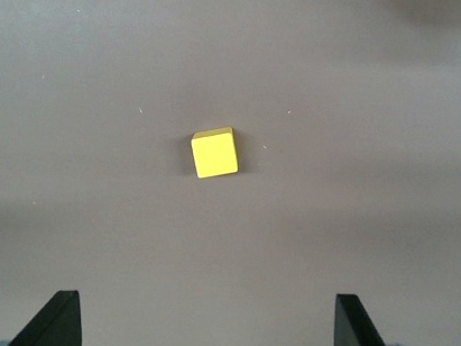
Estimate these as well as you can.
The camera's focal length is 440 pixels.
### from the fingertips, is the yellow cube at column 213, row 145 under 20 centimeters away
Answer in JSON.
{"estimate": false}

